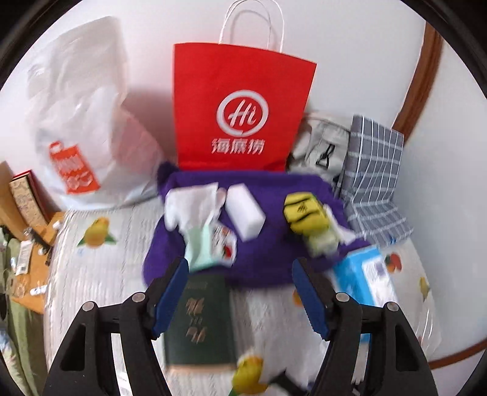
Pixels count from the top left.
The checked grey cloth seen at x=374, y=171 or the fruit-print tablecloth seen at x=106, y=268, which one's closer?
the fruit-print tablecloth
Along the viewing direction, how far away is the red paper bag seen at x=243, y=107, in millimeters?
~270 millimeters
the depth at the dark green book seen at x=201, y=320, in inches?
~6.9 inches
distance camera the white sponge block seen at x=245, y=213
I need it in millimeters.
~286 millimeters
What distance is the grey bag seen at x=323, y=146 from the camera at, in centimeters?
~37.4 centimeters
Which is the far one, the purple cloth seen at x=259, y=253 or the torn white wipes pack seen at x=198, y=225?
the purple cloth
